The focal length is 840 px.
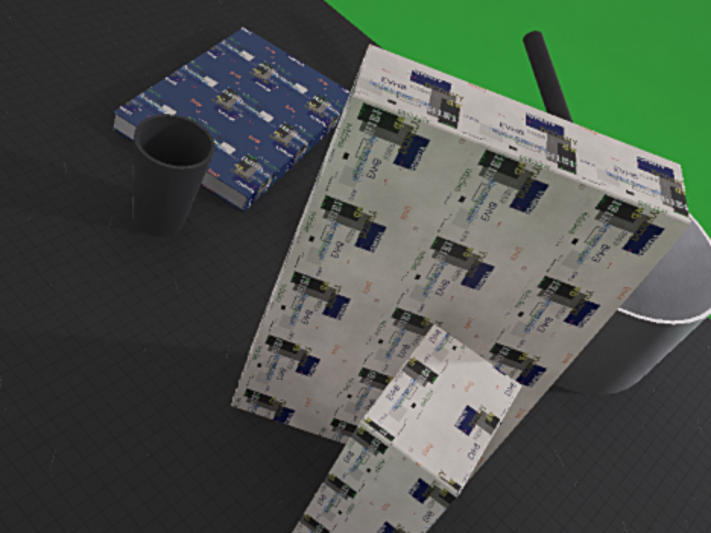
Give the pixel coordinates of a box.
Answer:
[400,468]

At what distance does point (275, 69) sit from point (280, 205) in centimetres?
19.0

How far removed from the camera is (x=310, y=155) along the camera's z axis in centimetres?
86.5

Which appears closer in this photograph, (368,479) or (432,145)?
(432,145)

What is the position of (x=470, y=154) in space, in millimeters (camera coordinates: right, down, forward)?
(61, -60, 441)

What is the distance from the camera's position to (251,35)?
93.5 cm

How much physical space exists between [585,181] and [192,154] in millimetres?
383

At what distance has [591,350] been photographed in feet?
2.37

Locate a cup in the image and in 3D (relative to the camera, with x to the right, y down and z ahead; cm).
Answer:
(167,184), at (-15.1, -6.6, 67.5)

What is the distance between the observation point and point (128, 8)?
3.054 feet

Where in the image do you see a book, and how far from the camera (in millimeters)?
(245, 111), 846 millimeters

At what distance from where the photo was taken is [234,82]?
2.856 feet

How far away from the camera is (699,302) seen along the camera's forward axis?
2.532 feet

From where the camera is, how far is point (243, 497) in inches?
23.68

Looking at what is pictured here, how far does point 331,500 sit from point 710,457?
1.390 ft

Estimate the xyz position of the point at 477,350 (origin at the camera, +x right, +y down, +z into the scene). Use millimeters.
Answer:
(80, 54, 551)

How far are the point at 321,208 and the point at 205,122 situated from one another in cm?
36.9

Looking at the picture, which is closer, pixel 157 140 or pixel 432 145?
pixel 432 145

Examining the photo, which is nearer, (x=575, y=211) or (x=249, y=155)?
(x=575, y=211)

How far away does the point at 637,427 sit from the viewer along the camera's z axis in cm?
76.3
